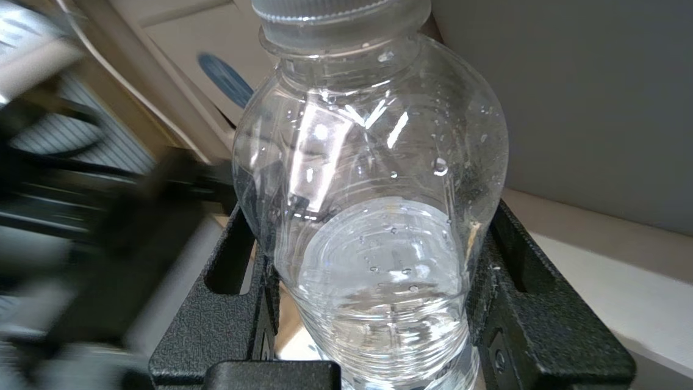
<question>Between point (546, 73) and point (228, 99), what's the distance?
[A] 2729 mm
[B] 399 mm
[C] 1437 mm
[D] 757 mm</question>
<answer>[B]</answer>
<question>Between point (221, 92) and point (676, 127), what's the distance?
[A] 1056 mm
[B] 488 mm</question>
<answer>[B]</answer>
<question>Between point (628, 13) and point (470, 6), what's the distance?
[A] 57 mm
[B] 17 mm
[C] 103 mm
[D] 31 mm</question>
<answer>[C]</answer>
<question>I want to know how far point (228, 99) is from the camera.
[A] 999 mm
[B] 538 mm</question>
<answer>[B]</answer>
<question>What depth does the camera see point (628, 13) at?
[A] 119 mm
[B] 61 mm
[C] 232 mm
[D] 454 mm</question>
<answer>[C]</answer>
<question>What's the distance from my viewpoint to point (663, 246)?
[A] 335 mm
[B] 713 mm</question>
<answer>[A]</answer>
